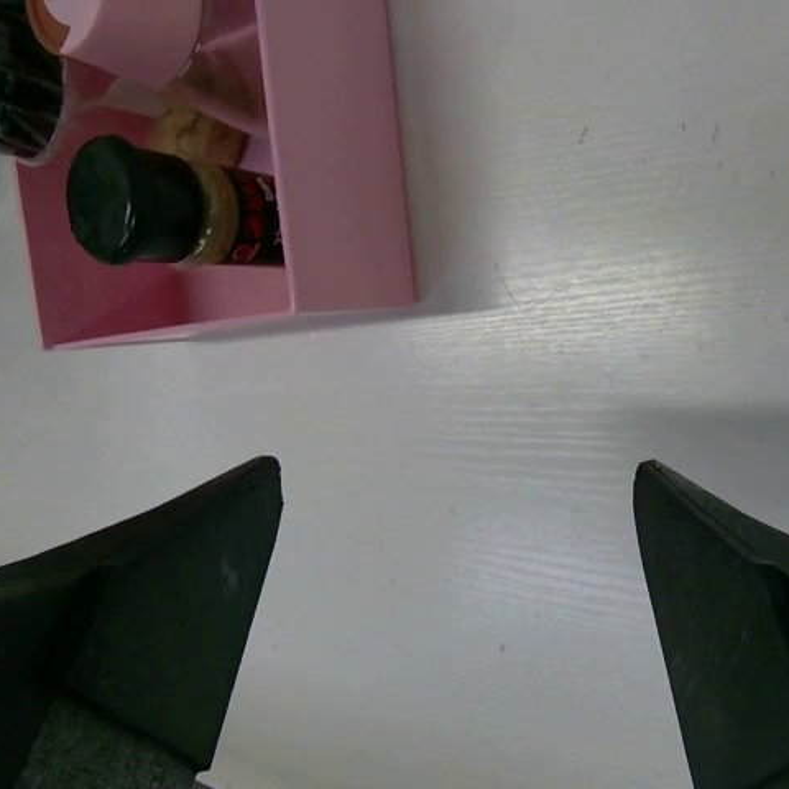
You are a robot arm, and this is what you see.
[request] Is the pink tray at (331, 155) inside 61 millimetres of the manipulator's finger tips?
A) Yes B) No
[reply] B
